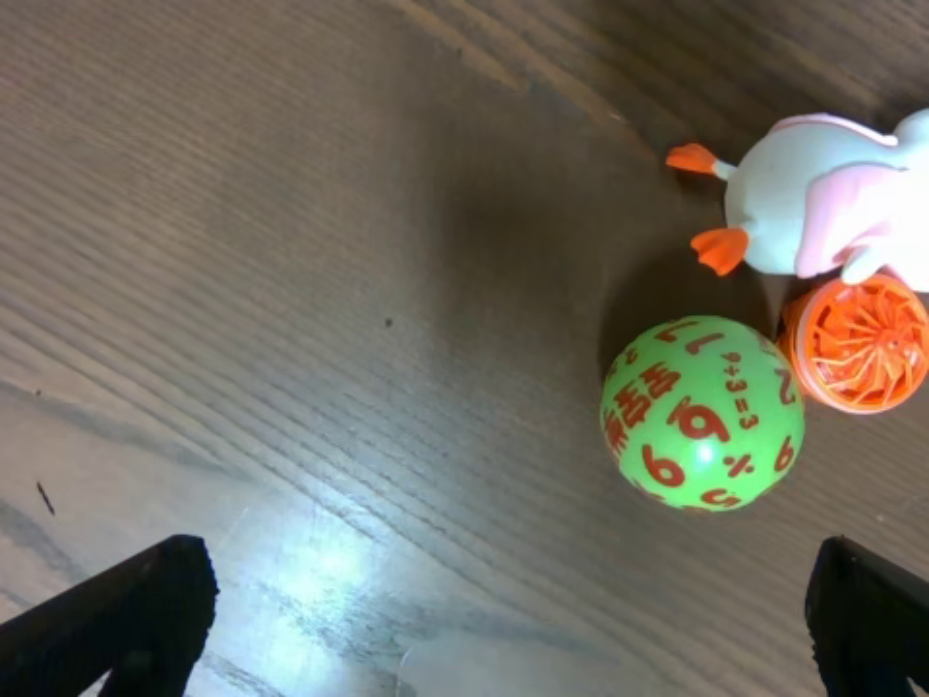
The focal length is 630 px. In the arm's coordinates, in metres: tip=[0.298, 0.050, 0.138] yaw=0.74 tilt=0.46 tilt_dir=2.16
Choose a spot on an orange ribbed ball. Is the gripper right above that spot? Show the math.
Orange ribbed ball: pixel (862, 345)
Going straight down, the gripper lands at: (467, 436)
Error right in the image ≈ 0.141 m
Error up in the image ≈ 0.038 m
Image right, in the arm's axes = (cos(yaw), sin(yaw)) = (cos(0.74), sin(0.74)) = (0.738, 0.674)
Image up, in the arm's axes = (-sin(yaw), cos(yaw)) = (-0.674, 0.738)
Move = error right × image right + error up × image up = 0.141 × (0.738, 0.674) + 0.038 × (-0.674, 0.738) = (0.078, 0.123) m
Goal = tip + move = (0.298, 0.050) + (0.078, 0.123) = (0.376, 0.173) m
Distance to move = √(0.078² + 0.123²) = 0.146 m
Lined up (within 0.02 m)? 0.146 ≥ 0.02, so no
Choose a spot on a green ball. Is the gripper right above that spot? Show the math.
Green ball: pixel (701, 415)
Going straight down, the gripper lands at: (467, 436)
Error right in the image ≈ 0.067 m
Error up in the image ≈ 0.016 m
Image right, in the arm's axes = (cos(yaw), sin(yaw)) = (cos(0.74), sin(0.74)) = (0.738, 0.674)
Image up, in the arm's axes = (-sin(yaw), cos(yaw)) = (-0.674, 0.738)
Move = error right × image right + error up × image up = 0.067 × (0.738, 0.674) + 0.016 × (-0.674, 0.738) = (0.039, 0.057) m
Goal = tip + move = (0.298, 0.050) + (0.039, 0.057) = (0.337, 0.107) m
Distance to move = √(0.039² + 0.057²) = 0.069 m
Lined up (within 0.02 m)? 0.069 ≥ 0.02, so no
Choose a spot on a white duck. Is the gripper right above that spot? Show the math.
White duck: pixel (885, 194)
Going straight down, the gripper lands at: (467, 436)
Error right in the image ≈ 0.132 m
Error up in the image ≈ 0.085 m
Image right, in the arm's axes = (cos(yaw), sin(yaw)) = (cos(0.74), sin(0.74)) = (0.738, 0.674)
Image up, in the arm's axes = (-sin(yaw), cos(yaw)) = (-0.674, 0.738)
Move = error right × image right + error up × image up = 0.132 × (0.738, 0.674) + 0.085 × (-0.674, 0.738) = (0.040, 0.152) m
Goal = tip + move = (0.298, 0.050) + (0.040, 0.152) = (0.338, 0.202) m
Distance to move = √(0.040² + 0.152²) = 0.157 m
Lined up (within 0.02 m)? 0.157 ≥ 0.02, so no
